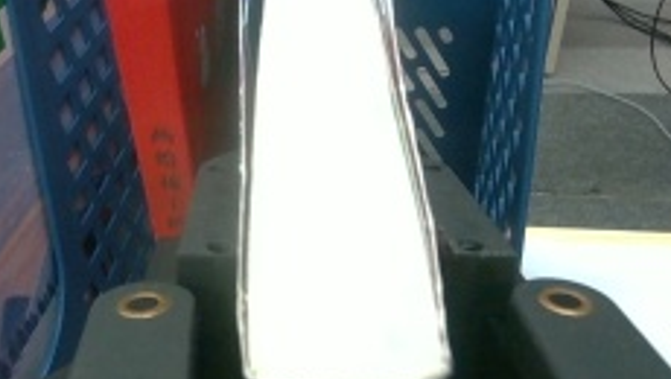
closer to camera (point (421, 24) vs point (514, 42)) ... Point (514, 42).
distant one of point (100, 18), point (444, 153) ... Point (444, 153).
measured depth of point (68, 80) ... 23cm.
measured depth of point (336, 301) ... 7cm.
